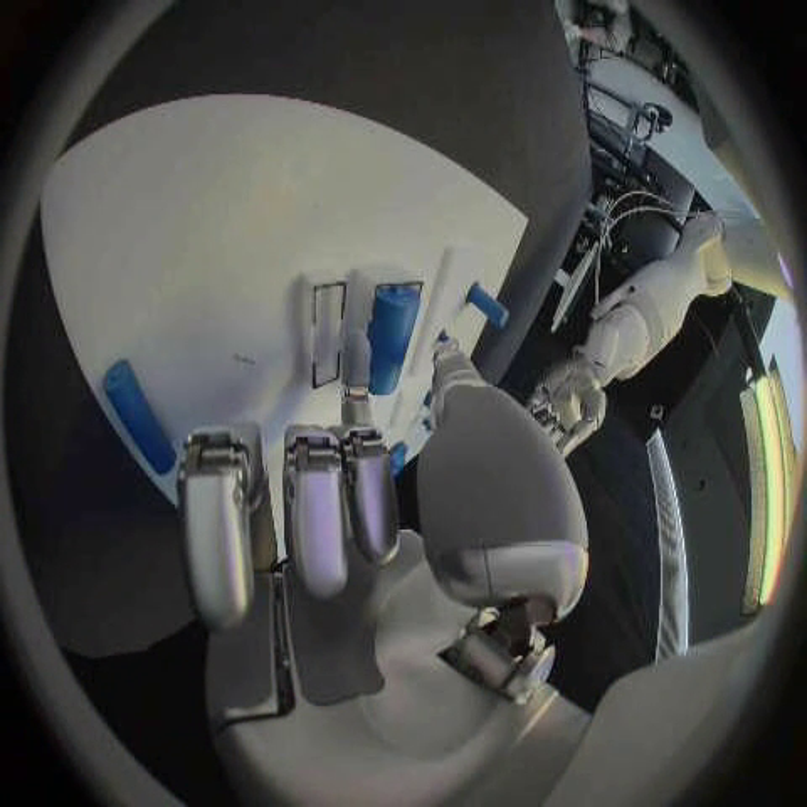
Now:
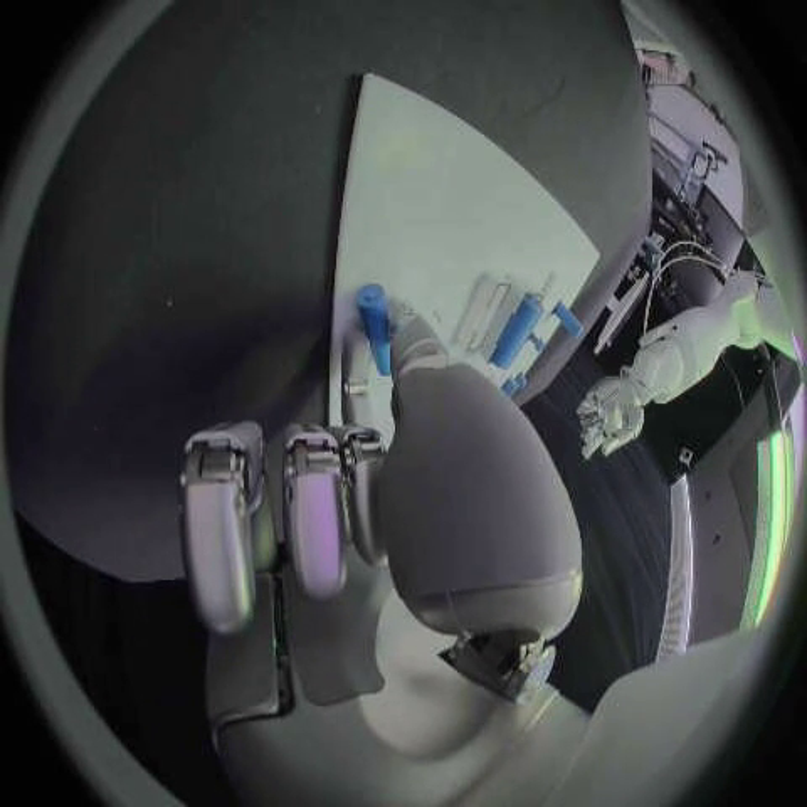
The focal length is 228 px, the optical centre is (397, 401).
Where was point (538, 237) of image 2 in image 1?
[399, 201]
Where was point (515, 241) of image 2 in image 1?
[346, 215]
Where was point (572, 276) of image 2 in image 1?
[490, 250]
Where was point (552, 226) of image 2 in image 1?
[422, 180]
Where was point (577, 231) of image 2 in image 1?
[479, 185]
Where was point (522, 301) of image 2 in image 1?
[375, 299]
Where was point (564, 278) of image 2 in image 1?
[476, 253]
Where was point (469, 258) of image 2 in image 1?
[257, 267]
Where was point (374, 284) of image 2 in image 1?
[123, 362]
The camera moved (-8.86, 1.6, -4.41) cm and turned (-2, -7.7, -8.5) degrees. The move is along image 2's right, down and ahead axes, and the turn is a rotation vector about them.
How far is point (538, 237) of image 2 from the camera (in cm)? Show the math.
Same point in image 1: (399, 201)
Lens distortion: too large to triangulate
Depth ≈ 15.1 cm
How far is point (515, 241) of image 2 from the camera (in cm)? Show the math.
Same point in image 1: (346, 215)
Lens distortion: too large to triangulate
Depth ≈ 14.1 cm
